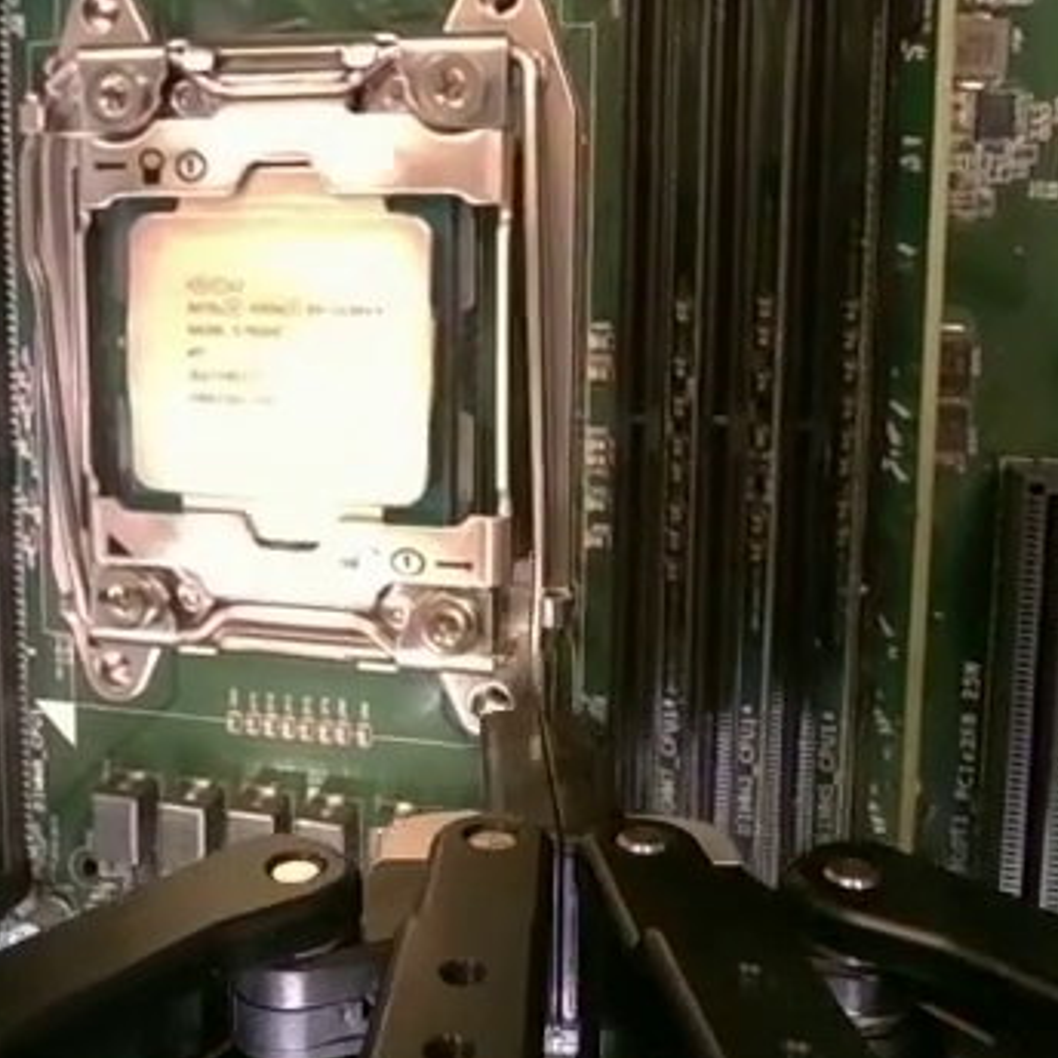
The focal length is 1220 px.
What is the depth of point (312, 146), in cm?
15.6
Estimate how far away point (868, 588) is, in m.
0.151
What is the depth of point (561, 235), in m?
0.155
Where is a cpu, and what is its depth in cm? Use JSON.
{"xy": [278, 358], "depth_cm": 15.8}
